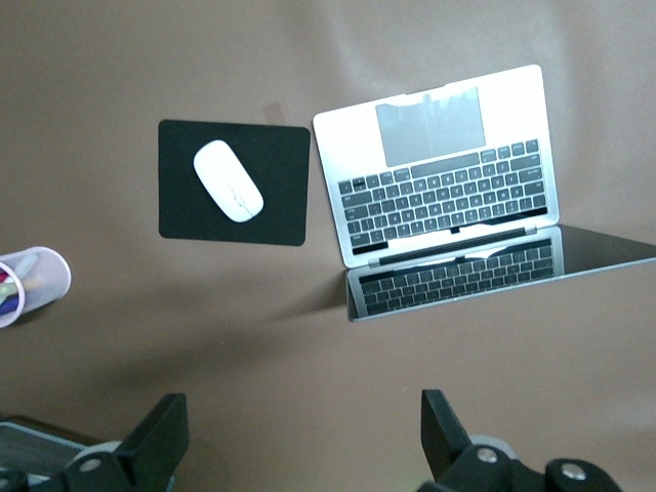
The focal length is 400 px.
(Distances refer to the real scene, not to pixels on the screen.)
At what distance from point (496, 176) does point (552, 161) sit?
3.11 inches

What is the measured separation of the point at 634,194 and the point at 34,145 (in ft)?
2.700

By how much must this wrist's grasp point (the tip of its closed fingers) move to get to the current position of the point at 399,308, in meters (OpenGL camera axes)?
(0.075, 0.007, -0.214)

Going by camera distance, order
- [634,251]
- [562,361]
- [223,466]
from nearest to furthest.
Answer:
[634,251] < [562,361] < [223,466]

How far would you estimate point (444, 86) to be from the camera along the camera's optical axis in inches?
20.29

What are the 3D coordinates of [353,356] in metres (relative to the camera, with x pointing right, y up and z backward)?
(0.032, -0.155, -0.582)

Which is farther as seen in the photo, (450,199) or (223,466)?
(223,466)

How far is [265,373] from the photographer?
23.21 inches

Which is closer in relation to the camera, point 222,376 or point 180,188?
point 180,188

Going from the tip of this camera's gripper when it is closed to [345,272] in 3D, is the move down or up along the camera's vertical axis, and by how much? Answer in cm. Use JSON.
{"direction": "up", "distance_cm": 3.2}

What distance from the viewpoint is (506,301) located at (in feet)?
1.851

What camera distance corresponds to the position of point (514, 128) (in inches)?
20.51

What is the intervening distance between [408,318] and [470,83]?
32.7 centimetres

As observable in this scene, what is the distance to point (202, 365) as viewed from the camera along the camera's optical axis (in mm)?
589

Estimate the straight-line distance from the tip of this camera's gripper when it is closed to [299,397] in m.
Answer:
0.460

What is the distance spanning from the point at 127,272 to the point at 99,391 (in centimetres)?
19.5

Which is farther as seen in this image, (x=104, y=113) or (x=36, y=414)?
(x=36, y=414)

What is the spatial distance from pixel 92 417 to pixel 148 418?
23.81 inches

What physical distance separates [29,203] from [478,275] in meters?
0.603

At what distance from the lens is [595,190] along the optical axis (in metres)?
0.536

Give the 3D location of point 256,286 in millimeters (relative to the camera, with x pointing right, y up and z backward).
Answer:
(-106, -52, -567)

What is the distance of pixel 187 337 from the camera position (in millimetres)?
582

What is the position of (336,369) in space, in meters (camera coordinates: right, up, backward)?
(0.008, -0.176, -0.587)

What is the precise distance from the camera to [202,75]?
0.519 meters

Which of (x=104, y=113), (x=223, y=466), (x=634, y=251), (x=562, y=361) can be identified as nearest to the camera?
(x=634, y=251)

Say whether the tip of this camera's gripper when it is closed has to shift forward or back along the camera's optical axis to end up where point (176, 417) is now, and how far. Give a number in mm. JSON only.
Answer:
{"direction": "back", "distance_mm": 24}

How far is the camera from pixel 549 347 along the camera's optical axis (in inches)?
22.63
